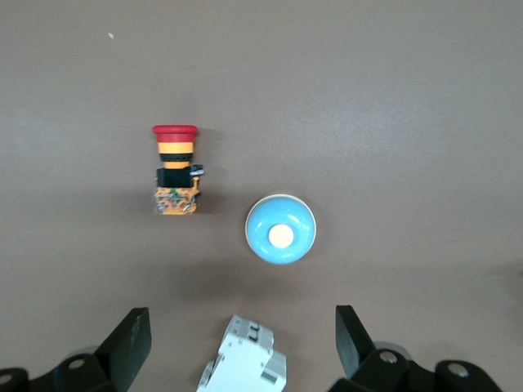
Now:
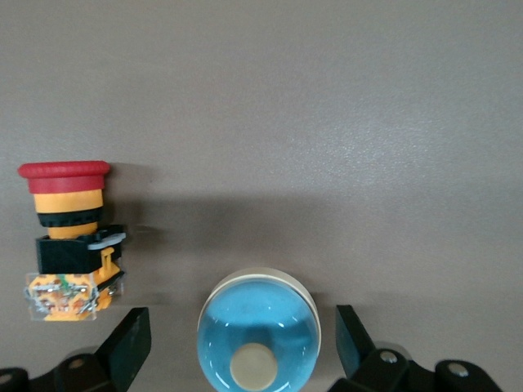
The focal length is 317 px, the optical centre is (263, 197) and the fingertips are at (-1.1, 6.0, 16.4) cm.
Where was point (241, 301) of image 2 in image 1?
[274, 205]
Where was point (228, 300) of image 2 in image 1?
[267, 204]
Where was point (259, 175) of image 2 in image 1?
[284, 139]
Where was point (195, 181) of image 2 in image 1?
[245, 141]
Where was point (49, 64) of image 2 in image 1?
[158, 66]
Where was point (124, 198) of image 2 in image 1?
[202, 149]
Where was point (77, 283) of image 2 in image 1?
[182, 194]
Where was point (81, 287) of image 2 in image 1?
[184, 196]
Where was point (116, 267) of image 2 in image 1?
[198, 189]
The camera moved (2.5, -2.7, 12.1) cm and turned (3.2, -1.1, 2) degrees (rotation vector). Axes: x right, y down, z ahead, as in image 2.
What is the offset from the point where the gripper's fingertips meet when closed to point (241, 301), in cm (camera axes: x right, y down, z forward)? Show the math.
Same point in image 1: (274, 205)
Lens distortion: small
Corrected for the turn = (274, 205) rotated by (-3.2, 1.1, -2) degrees = (281, 222)
Parallax in y = 222 - 301 = -79 px
Pixels from centre = 222 - 197 = 25 px
Depth = (focal length × move down - pixels from centre × move ahead) / parallax = (317 × (-2.7) - 25 × 12.1) / (-79) = (-855.9 - 302.5) / (-79) = -1158.4 / (-79) = 14.7 cm
Right of the camera = (x - centre x) × depth / focal length = (241 - 263) × 14.7 / 317 = -1.0 cm
Down from the camera = (y - centre y) × depth / focal length = (301 - 197) × 14.7 / 317 = 4.8 cm
From the fingertips = (right, down, depth) - fingertips = (-1.0, 4.8, 14.7) - (-1.1, 6.0, 16.4) = (0.1, -1.2, -1.7) cm
Is that point where the fingertips would close? maybe
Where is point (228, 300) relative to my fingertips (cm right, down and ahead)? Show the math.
Same point in image 1: (267, 204)
Lens distortion: small
Corrected for the turn = (267, 204) rotated by (-3.2, 1.1, -2) degrees = (274, 222)
Parallax in y = 222 - 300 = -78 px
Pixels from centre = 222 - 197 = 25 px
Depth = (focal length × move down - pixels from centre × move ahead) / parallax = (317 × (-2.7) - 25 × 12.1) / (-78) = (-855.9 - 302.5) / (-78) = -1158.4 / (-78) = 14.9 cm
Right of the camera = (x - centre x) × depth / focal length = (228 - 263) × 14.9 / 317 = -1.6 cm
Down from the camera = (y - centre y) × depth / focal length = (300 - 197) × 14.9 / 317 = 4.8 cm
From the fingertips = (right, down, depth) - fingertips = (-1.6, 4.8, 14.9) - (-1.1, 6.0, 16.4) = (-0.5, -1.2, -1.5) cm
Is that point where the fingertips would close? maybe
